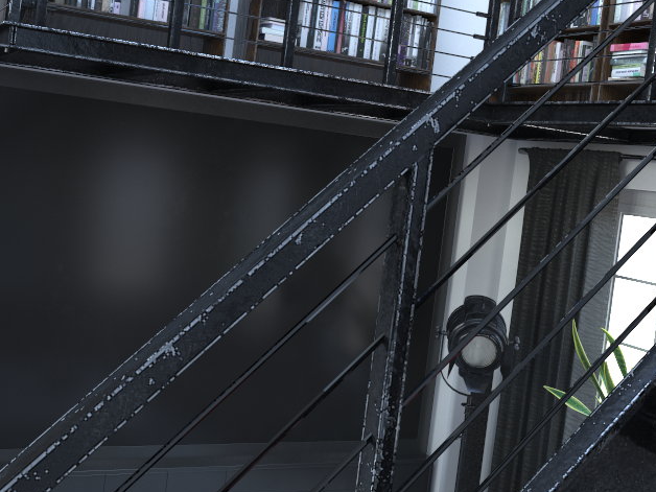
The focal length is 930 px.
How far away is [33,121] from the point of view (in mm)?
4369

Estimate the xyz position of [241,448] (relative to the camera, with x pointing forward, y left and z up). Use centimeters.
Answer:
(514, 48, -111)

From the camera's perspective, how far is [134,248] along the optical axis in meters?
4.69

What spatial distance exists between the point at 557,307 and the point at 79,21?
9.44ft

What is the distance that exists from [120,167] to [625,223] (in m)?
2.68

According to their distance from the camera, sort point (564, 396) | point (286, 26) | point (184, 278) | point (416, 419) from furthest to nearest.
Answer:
1. point (416, 419)
2. point (184, 278)
3. point (286, 26)
4. point (564, 396)

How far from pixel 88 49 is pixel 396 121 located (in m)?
2.13

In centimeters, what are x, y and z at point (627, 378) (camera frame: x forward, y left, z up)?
(115, -36, -16)

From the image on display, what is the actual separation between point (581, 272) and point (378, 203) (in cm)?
117

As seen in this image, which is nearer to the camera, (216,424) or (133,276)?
(133,276)

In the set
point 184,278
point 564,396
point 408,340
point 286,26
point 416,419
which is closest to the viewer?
point 408,340

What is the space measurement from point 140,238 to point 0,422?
1126 millimetres

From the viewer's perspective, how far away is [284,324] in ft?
17.0

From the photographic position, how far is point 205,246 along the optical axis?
488 centimetres

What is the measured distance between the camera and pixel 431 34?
4.92m

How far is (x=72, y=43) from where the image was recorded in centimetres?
340

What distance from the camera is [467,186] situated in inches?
221

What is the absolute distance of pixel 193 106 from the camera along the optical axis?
4739mm

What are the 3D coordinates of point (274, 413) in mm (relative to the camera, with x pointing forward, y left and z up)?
(5210, 302, -929)

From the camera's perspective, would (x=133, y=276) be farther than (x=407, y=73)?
No

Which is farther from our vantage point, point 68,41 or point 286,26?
point 286,26

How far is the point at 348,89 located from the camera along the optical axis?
399cm

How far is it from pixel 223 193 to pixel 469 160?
1.60m
